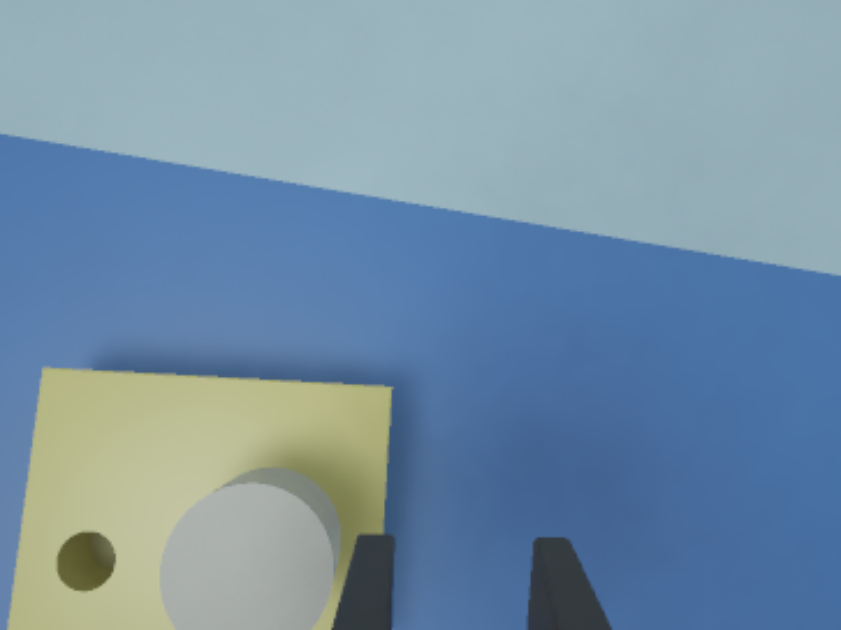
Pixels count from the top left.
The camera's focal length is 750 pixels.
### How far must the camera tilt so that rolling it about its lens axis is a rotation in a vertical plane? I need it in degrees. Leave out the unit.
84

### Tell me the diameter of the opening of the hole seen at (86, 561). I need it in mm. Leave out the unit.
15

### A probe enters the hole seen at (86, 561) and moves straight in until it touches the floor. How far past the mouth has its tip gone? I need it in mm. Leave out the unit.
23

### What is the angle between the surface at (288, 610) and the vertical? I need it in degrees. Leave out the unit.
90

